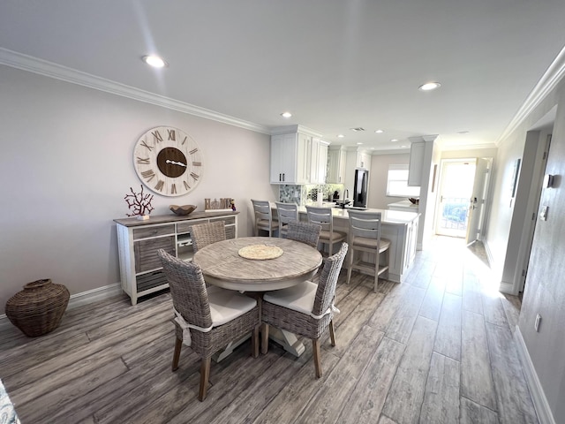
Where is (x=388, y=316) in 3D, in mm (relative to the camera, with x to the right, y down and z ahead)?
(1167, 1147, 2527)

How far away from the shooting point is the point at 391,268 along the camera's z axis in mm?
3422

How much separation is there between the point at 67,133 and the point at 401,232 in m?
4.12

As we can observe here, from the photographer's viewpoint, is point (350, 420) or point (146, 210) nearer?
point (350, 420)

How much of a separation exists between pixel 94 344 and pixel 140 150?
2090 mm

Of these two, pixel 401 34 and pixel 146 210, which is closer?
pixel 401 34

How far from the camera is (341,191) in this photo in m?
6.88

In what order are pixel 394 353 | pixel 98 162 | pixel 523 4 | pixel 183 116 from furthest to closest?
1. pixel 183 116
2. pixel 98 162
3. pixel 394 353
4. pixel 523 4

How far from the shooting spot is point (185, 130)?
3295 millimetres

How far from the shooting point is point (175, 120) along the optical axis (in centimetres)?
317

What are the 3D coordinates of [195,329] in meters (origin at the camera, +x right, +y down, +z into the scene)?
(-0.57, 0.77, 1.51)

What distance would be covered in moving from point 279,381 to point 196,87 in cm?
291

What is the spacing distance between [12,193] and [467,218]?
804 centimetres

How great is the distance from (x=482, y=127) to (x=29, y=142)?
19.7ft

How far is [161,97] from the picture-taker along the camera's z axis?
2.93 m

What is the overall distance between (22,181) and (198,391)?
243 cm

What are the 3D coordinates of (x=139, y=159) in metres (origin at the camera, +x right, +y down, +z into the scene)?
(-1.76, -0.65, 2.83)

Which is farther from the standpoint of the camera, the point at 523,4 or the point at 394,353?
the point at 394,353

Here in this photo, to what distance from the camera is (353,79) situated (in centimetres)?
220

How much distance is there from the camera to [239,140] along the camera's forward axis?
410 centimetres

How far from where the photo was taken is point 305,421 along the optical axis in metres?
1.40

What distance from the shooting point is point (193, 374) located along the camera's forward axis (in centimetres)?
172

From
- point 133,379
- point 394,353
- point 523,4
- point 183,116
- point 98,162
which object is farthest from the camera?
point 183,116
